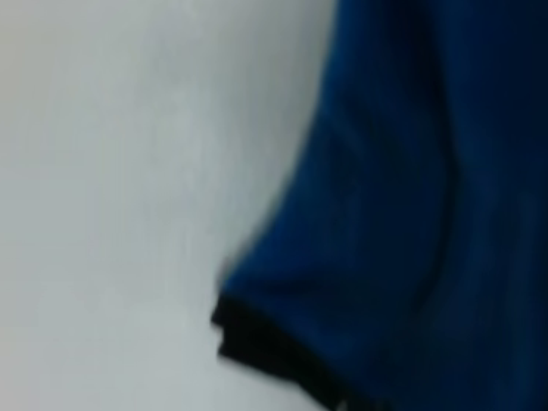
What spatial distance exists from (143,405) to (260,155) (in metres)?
0.072

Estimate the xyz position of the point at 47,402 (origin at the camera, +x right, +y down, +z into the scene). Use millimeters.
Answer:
(-55, 48, 218)

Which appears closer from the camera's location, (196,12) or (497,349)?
(196,12)

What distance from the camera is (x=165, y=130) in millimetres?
190

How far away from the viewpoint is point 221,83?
0.626 feet

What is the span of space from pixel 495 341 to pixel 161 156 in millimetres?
89

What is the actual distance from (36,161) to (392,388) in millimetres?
99

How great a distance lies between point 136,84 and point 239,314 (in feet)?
0.200

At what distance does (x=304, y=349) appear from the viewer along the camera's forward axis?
0.709 ft

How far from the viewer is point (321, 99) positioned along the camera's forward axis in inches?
7.63

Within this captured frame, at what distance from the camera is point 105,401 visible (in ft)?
0.716

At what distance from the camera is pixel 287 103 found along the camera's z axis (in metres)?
0.193

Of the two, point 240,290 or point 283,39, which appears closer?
point 283,39

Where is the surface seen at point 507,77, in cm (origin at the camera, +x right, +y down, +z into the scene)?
(4.9, -2.7, 19.1)

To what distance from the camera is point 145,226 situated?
198 mm

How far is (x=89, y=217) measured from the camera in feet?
0.647

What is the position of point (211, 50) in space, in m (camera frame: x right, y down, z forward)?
(-0.013, -0.032, 0.185)

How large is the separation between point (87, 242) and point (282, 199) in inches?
1.75

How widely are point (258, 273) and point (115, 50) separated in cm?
6.1

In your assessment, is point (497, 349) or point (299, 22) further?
point (497, 349)

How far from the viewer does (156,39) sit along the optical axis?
18.3cm
